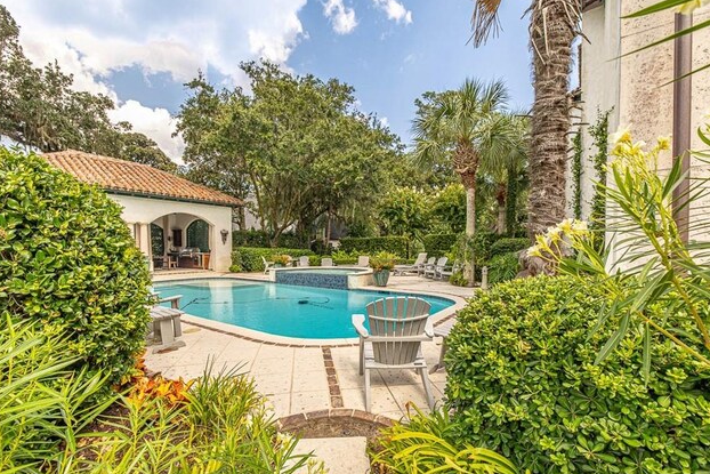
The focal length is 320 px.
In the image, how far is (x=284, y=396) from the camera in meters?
3.55

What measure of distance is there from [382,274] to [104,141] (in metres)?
24.3

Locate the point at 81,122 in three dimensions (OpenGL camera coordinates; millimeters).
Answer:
(-19152, 7997, -22002)

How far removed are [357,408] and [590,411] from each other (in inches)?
85.3

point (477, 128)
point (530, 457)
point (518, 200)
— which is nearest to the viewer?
point (530, 457)

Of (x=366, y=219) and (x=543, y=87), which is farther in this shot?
(x=366, y=219)

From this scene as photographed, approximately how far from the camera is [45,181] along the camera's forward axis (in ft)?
8.96

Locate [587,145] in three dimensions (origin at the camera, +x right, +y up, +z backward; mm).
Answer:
(4969, 1957, -6776)

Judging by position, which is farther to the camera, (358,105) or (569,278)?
(358,105)

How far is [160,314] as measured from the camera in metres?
5.09

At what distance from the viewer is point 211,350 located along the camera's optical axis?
507 centimetres

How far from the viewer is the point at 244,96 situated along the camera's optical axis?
64.5 ft

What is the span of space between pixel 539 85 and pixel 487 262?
26.9ft

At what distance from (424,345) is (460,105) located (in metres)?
8.61

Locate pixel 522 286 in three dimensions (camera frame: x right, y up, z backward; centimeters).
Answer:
(126, -37, -239)

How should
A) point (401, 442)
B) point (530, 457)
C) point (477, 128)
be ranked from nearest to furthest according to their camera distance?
1. point (530, 457)
2. point (401, 442)
3. point (477, 128)

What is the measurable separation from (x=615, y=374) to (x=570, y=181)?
6854 mm

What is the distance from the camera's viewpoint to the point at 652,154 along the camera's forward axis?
1.35 metres

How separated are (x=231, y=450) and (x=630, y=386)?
222cm

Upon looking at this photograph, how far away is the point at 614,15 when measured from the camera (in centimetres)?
508

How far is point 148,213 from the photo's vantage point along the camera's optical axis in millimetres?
14928

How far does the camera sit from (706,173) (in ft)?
13.4

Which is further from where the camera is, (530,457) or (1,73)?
(1,73)
